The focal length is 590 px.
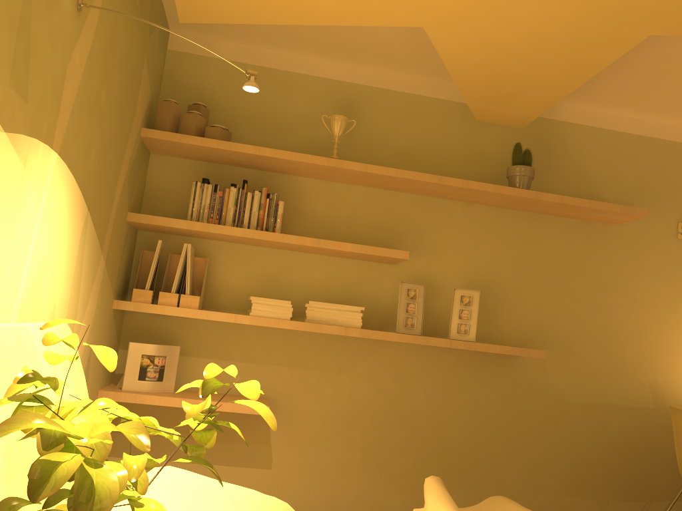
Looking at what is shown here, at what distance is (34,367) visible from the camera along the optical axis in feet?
4.60

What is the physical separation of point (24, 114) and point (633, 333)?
10.5 ft

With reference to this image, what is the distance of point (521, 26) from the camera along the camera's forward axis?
2195 mm

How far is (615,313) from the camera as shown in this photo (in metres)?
3.35

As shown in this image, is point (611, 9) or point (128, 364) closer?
point (611, 9)

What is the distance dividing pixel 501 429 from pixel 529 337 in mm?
524

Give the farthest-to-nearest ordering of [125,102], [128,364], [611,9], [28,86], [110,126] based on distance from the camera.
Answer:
[128,364] → [125,102] → [110,126] → [611,9] → [28,86]

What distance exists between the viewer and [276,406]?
2996mm

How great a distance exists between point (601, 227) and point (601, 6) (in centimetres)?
166

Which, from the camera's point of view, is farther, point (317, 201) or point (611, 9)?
point (317, 201)

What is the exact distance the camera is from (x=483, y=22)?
2.19m

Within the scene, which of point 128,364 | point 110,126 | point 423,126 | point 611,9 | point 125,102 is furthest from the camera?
point 423,126

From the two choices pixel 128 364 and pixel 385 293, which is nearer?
pixel 128 364

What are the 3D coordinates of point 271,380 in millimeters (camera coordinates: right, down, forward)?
(-354, 636, 3007)

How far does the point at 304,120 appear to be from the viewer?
317cm

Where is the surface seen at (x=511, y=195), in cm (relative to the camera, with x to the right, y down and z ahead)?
(87, -30, 302)

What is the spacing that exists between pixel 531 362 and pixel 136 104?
94.5 inches

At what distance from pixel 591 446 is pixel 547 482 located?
0.32 meters

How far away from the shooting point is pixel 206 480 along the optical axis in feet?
4.86

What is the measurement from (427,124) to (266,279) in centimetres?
124

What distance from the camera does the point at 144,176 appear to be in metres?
2.96

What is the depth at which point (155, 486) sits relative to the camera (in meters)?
1.36

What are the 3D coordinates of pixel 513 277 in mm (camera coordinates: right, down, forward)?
(955, 120, 3276)
